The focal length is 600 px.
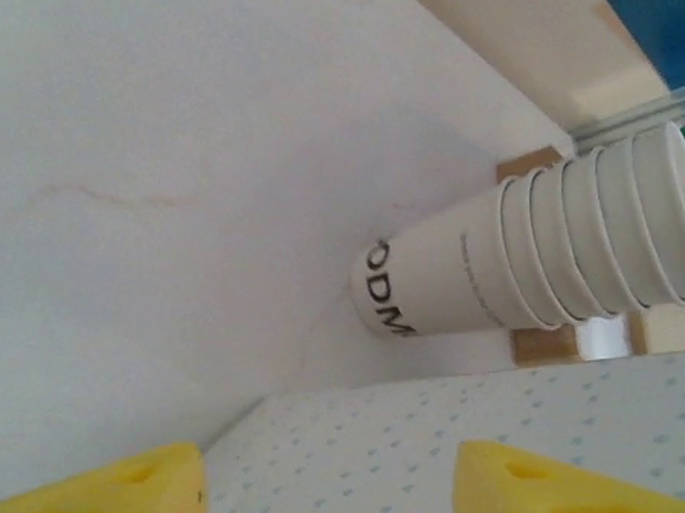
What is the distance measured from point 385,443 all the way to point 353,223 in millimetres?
211

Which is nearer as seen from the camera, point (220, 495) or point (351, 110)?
point (220, 495)

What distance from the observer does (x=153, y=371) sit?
0.262 m

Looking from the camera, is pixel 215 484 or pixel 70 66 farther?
pixel 70 66

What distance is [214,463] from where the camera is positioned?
0.818 feet

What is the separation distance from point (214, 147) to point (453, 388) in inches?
7.19

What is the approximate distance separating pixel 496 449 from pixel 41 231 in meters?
0.212

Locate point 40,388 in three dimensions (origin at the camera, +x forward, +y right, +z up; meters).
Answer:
(0.224, -0.115, -0.050)

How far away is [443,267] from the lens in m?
0.333

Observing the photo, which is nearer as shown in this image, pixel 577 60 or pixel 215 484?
pixel 215 484

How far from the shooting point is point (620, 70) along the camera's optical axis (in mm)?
727

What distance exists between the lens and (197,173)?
0.308m

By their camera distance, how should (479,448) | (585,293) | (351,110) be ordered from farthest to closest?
(351,110)
(585,293)
(479,448)

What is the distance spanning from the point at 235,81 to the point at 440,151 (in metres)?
0.228

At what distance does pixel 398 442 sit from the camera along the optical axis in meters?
0.204

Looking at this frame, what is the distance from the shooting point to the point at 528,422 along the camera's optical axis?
185 millimetres

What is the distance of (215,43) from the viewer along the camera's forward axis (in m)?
0.342

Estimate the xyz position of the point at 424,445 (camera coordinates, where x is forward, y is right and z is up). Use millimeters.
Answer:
(196, 27, -61)

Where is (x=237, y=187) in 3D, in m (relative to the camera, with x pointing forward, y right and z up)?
(0.328, -0.058, 0.038)

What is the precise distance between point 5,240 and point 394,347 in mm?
249

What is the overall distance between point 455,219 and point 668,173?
4.34 inches

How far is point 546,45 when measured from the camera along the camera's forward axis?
2.196ft

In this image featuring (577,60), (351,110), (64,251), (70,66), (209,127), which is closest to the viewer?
(64,251)
